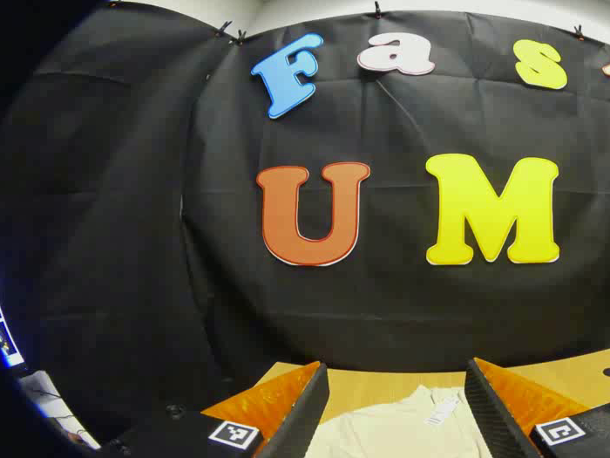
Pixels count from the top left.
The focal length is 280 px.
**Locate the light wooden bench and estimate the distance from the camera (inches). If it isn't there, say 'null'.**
(586, 369), 13.1 inches

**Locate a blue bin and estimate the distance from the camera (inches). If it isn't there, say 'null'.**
null

